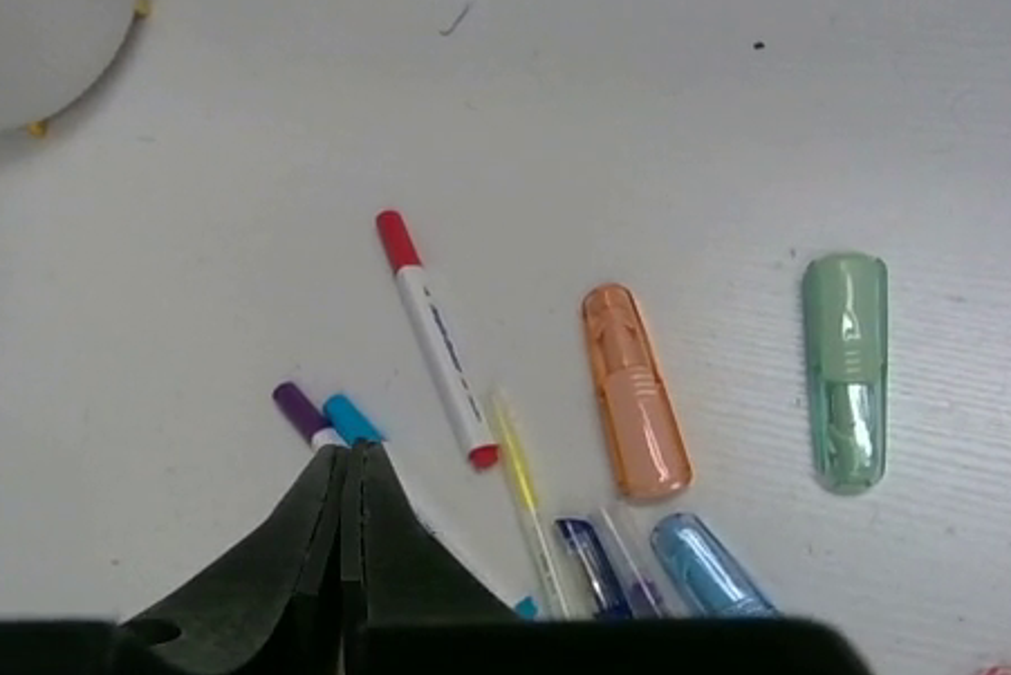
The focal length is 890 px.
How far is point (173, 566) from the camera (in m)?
0.392
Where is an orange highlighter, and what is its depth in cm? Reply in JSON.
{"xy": [646, 454], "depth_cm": 32.5}
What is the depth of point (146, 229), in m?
0.447
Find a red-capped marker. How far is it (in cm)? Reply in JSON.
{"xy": [474, 431], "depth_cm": 35.8}
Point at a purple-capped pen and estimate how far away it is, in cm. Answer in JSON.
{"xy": [288, 398], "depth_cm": 38.9}
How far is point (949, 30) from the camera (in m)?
0.342
